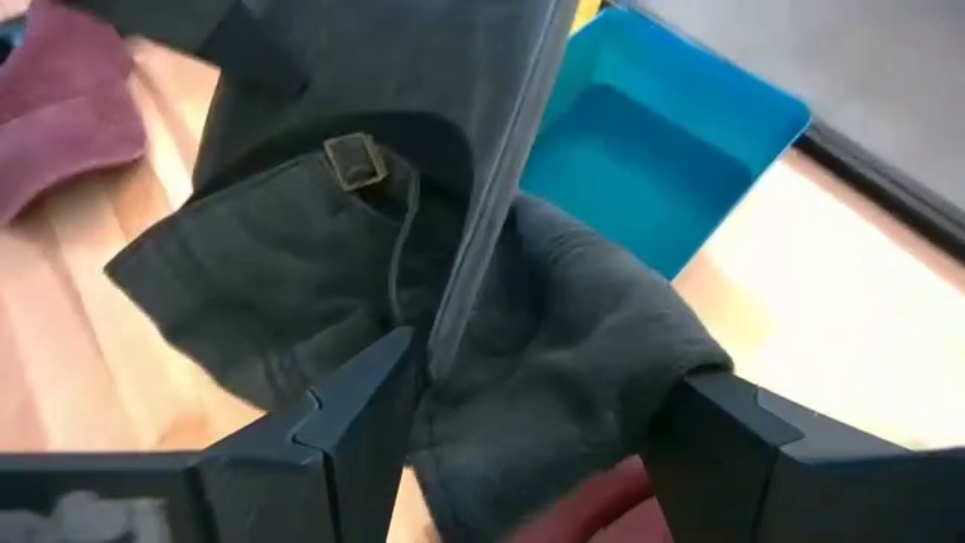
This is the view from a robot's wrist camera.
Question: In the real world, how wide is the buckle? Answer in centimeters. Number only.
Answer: 1.8

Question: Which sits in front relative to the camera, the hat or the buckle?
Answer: buckle

